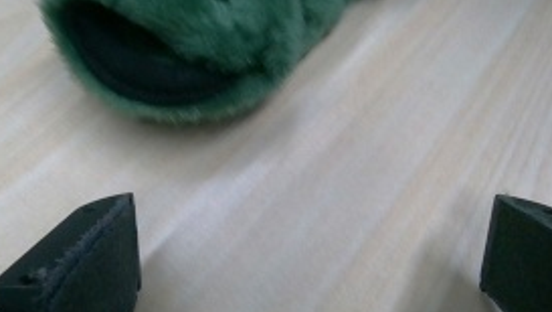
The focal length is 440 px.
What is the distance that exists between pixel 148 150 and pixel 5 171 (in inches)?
1.52

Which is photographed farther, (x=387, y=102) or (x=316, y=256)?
(x=387, y=102)

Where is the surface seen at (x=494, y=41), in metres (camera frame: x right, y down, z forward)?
(0.069, -0.036, 0.143)

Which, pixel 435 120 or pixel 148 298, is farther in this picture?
pixel 435 120

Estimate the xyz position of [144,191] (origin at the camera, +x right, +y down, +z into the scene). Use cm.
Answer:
(-3.4, 0.9, 11.4)

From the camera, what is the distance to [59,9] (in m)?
0.108

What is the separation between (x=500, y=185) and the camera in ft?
0.379

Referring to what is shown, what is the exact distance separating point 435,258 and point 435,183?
0.021m

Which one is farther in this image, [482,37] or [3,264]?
[482,37]

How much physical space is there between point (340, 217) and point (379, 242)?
0.011m

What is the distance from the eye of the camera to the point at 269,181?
0.116 m

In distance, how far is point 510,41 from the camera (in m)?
0.143

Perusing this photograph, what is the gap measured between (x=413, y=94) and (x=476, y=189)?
34 millimetres

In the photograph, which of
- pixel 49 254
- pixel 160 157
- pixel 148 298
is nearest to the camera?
pixel 49 254

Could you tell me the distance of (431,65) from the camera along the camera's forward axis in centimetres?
13.7

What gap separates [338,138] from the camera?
123 millimetres

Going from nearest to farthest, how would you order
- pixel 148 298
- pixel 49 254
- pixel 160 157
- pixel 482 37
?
pixel 49 254, pixel 148 298, pixel 160 157, pixel 482 37

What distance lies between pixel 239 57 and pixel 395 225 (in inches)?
2.24

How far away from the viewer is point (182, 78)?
11.0 cm

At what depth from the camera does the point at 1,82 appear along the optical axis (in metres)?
0.133

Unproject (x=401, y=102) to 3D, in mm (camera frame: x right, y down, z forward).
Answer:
(37, -15, 130)

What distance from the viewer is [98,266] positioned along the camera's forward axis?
0.235 ft

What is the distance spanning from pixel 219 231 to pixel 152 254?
1.7cm
